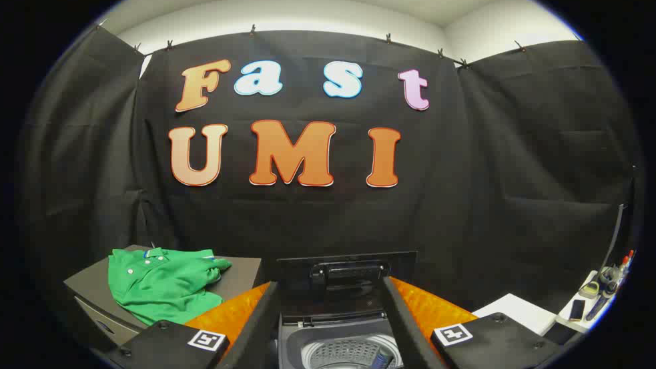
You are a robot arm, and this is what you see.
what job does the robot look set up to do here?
probably putting laundry in the washing machine
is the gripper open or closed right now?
the gripper is open, with a clear gap between its two fingers.
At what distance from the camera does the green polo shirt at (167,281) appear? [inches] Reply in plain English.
9.4 inches or so.
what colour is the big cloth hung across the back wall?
black
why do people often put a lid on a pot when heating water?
a lid traps the heat, so the water boils faster.
